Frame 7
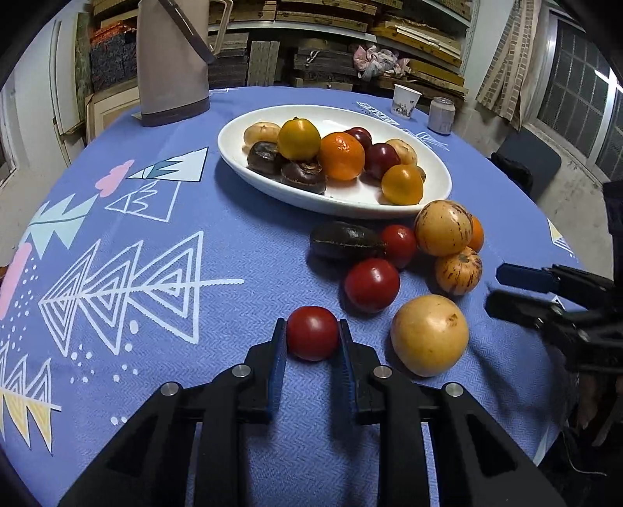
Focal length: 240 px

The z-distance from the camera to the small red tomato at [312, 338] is 10.7 cm.
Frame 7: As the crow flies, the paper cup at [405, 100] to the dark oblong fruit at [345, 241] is 55.0 cm.
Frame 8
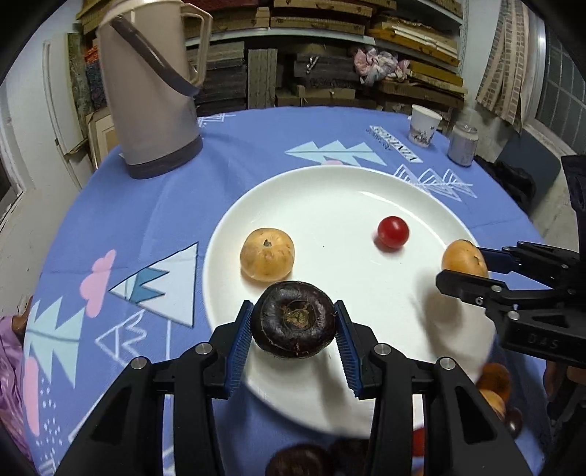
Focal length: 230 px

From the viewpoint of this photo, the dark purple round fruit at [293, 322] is 10.1 cm away.
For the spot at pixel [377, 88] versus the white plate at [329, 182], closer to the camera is the white plate at [329, 182].
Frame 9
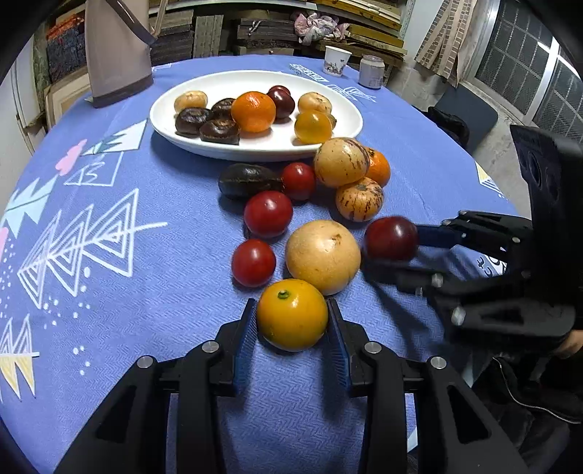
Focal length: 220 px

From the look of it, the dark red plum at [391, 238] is 13.6 cm from the camera.
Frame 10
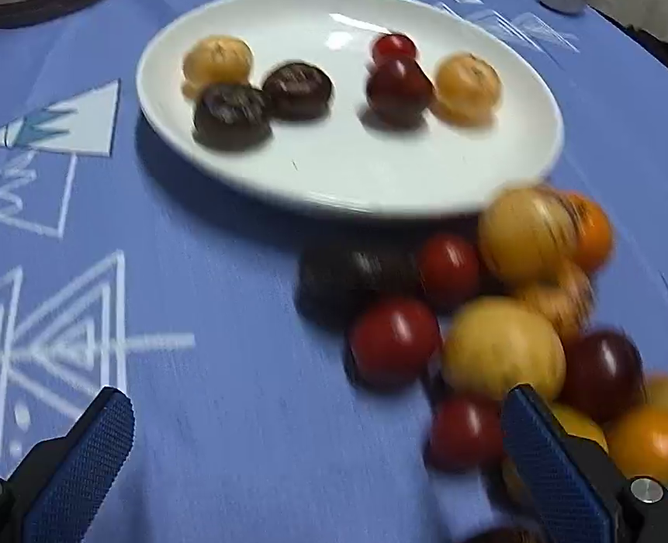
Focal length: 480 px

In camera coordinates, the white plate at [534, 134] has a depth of 26.1 cm.
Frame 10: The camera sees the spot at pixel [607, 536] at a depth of 6.1 cm.
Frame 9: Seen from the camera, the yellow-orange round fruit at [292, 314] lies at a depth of 9.7 cm.
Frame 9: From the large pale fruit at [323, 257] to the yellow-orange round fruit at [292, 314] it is 3.7 cm.
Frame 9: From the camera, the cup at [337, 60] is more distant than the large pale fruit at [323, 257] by 30.7 cm.
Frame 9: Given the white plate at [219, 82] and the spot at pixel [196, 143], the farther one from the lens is the white plate at [219, 82].
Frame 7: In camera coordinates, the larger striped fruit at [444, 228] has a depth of 13.5 cm.
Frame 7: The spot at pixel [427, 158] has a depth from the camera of 25.8 cm.
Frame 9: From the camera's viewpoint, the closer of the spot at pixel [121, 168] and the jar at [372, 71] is the spot at pixel [121, 168].
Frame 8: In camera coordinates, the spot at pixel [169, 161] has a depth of 30.8 cm.
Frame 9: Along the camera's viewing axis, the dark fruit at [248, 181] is 13.9 cm out.
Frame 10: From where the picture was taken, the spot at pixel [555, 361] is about 14.8 cm away.
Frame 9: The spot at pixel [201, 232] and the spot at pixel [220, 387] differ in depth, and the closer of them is the spot at pixel [220, 387].
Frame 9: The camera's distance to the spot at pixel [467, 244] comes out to 13.9 cm.
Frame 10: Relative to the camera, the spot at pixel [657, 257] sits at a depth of 24.0 cm.
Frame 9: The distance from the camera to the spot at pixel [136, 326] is 10.6 cm.
